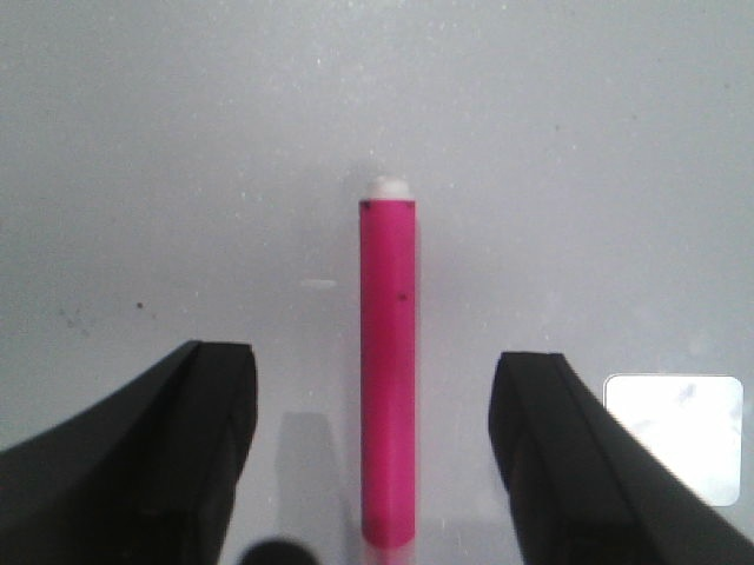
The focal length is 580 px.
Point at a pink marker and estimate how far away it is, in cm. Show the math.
Position in the image: (389, 208)
Edge pixels: (362, 371), (414, 371)
Size in the image = 414 - 362 = 52 px
Real size ≈ 1.5 cm
Depth = focal length · real size / size in the image = 580 · 1.5 / 52 = 16.7 cm
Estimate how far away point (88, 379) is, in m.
0.18
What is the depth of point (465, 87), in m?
0.17
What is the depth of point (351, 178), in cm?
17.2
